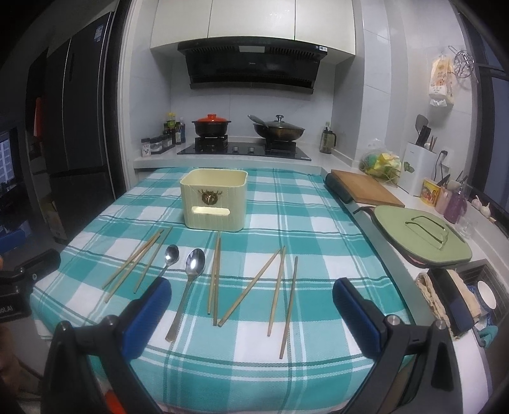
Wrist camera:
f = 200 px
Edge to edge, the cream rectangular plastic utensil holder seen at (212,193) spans 0.157m.
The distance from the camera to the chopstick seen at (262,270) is 0.386m.
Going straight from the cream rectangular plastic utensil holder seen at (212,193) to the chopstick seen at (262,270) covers 0.206m.
